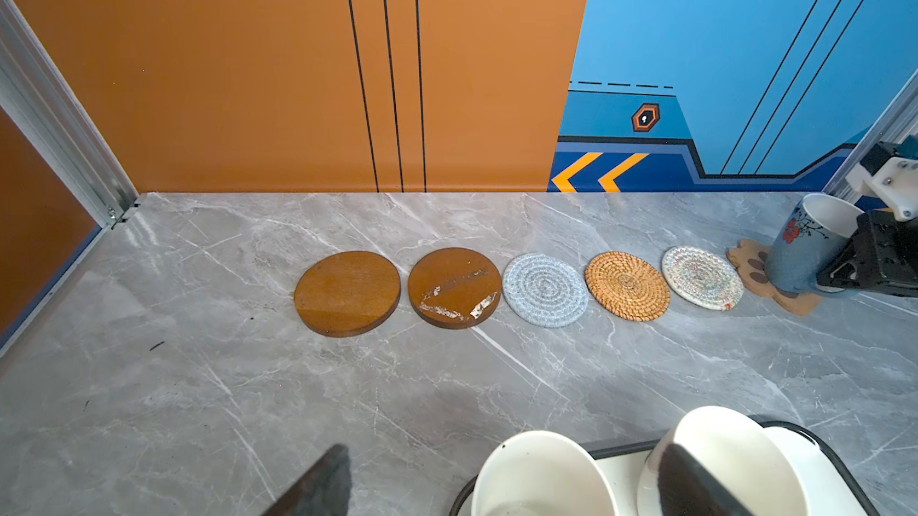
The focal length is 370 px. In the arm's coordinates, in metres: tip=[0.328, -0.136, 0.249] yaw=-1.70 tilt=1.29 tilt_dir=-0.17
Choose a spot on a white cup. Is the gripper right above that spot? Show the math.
White cup: at (543, 499)
Going straight down, the gripper lands: below the picture
Offset right in the picture ≈ 0.057 m
Offset up in the picture ≈ 0.052 m
Picture right, in the arm's axes = (cos(yaw), sin(yaw)) = (cos(-1.70), sin(-1.70)) = (-0.129, -0.992)
Picture up, in the arm's axes = (-sin(yaw), cos(yaw)) = (0.992, -0.129)
Move = offset right × picture right + offset up × picture up = 0.057 × (-0.129, -0.992) + 0.052 × (0.992, -0.129) = (0.044, -0.063) m
Goal = tip + move = (0.328, -0.136) + (0.044, -0.063) = (0.372, -0.199) m
Distance to move = √(0.044² + (-0.063)²) = 0.077 m
Lined up (within 0.02 m)? 0.077 ≥ 0.02, so no
